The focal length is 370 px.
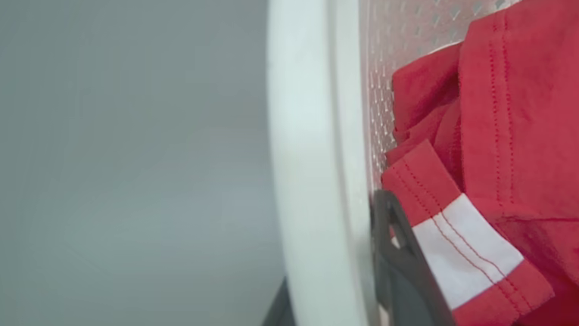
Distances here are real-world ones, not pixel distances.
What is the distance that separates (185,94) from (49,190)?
0.176 m

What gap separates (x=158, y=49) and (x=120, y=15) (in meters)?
0.062

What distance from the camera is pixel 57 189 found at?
431 mm

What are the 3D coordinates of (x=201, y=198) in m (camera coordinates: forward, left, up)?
(0.408, 0.090, -0.039)

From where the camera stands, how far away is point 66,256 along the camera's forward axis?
414 mm

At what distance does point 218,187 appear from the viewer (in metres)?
0.409

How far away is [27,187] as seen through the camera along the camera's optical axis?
1.432 feet

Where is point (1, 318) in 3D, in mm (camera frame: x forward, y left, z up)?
(409, 296, -161)

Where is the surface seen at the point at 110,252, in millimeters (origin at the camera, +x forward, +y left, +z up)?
(409, 183, -94)

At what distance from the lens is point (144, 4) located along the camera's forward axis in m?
0.462

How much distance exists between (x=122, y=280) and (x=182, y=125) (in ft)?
0.567

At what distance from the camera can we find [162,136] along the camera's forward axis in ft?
1.401

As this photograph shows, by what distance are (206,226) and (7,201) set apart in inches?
8.54

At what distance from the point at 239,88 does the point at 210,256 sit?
0.608 ft

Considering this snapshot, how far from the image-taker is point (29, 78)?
0.461 metres

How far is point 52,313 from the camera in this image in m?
0.402

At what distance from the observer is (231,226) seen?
0.399 m

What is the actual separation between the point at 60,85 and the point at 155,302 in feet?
0.863
